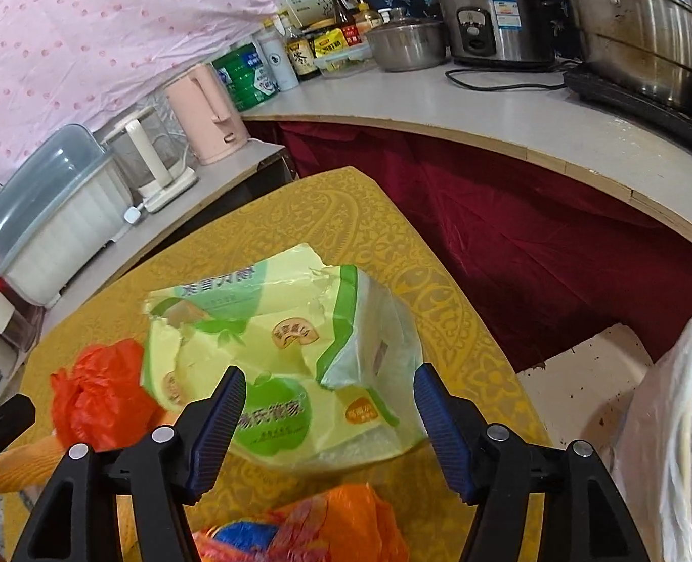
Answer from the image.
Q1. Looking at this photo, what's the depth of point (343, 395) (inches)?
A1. 5.9 inches.

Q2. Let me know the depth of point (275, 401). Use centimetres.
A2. 15.0 centimetres.

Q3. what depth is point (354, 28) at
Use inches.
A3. 29.0 inches.

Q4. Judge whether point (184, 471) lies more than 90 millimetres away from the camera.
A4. No.

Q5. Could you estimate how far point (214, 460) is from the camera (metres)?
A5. 0.073 metres.

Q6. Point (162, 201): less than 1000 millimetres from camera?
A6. Yes.

